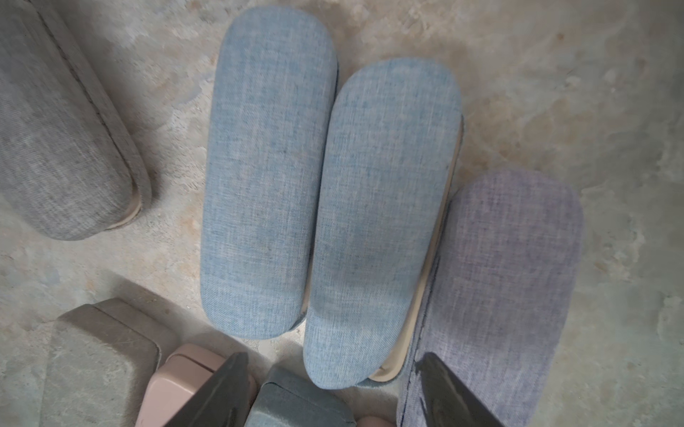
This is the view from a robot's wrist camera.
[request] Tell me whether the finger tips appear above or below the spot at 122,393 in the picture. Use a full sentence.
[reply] The finger tips appear above the spot at 122,393 in the picture.
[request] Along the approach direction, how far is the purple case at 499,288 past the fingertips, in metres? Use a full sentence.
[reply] Depth-wise, along the approach, the purple case at 499,288 lies in front of the fingers by 0.023 m.
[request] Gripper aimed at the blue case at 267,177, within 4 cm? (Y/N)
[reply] N
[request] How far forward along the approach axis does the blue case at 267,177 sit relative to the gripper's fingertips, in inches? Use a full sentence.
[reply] The forward offset of the blue case at 267,177 from the gripper's fingertips along the tool axis is 2.1 in.
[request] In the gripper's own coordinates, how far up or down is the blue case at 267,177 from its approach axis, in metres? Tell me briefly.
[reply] Shift 0.055 m up.
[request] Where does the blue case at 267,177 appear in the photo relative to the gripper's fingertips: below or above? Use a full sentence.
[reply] In the photo, the blue case at 267,177 is above the gripper's fingertips.
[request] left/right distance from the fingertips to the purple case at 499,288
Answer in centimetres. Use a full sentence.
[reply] Taken left-right from the claw, the purple case at 499,288 is located 7.5 cm to the right.
